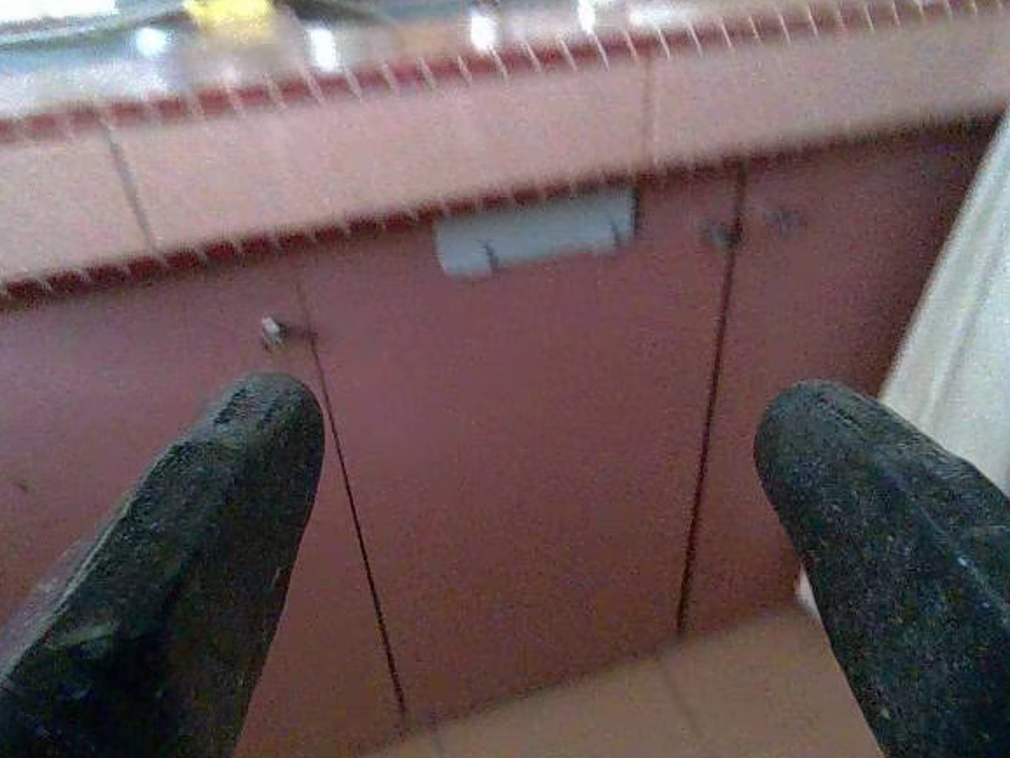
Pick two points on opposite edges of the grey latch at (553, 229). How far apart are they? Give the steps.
Physical span ≈ 14.4 cm
Endpoints: (435, 252), (636, 214)
Apparent span = sqrt((636 - 435)^2 + (252 - 214)^2) = 205 px
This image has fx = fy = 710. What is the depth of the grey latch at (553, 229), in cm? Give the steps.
Depth = focal length * physical span / apparent span = 710 * 14.4 / 205 = 49.9 cm
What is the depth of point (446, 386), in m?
0.545
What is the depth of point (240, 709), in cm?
7.5
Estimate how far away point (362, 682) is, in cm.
74.6
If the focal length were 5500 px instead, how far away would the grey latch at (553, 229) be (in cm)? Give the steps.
Depth = focal length * physical span / apparent span = 5500 * 14.4 / 205 = 386.3 cm
